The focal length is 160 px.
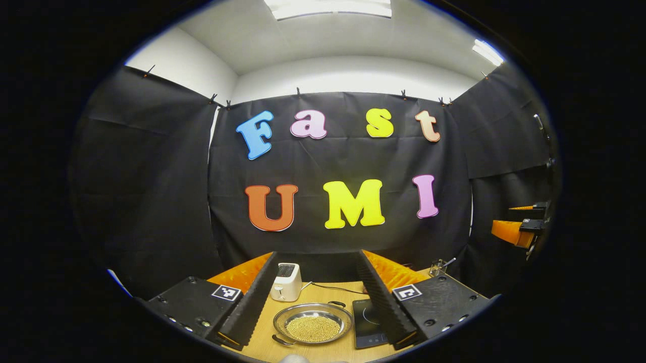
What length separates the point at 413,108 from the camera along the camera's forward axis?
0.830 meters

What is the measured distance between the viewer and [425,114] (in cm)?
81.5

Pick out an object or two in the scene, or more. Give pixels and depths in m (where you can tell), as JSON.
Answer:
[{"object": "wooden table", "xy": [262, 338]}, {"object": "black induction cooktop", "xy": [367, 322]}, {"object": "white toaster", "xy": [286, 282], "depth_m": 0.492}, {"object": "shallow steel pot", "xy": [313, 323]}, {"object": "utensil holder", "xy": [440, 267], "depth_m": 0.515}]

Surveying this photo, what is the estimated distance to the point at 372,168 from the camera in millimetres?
815

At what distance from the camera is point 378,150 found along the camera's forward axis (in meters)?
0.815

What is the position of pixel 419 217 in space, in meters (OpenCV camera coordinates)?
(0.553, 0.219, 0.779)

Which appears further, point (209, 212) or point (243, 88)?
point (243, 88)

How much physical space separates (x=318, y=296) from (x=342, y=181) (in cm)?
64.8

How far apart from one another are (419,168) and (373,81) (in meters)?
0.964

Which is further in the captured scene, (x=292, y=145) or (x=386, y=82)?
(x=386, y=82)

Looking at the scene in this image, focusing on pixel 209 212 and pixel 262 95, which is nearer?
pixel 209 212

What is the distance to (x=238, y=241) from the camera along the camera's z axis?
784mm

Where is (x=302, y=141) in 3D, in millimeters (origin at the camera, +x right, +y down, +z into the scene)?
(-106, -258, 835)

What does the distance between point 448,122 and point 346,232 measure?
108.6 centimetres

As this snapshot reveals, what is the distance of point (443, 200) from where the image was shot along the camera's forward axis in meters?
0.774

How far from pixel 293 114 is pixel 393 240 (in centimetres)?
99.2

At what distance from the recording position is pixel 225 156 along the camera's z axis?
0.821 metres

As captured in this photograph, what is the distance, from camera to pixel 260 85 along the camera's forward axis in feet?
3.844
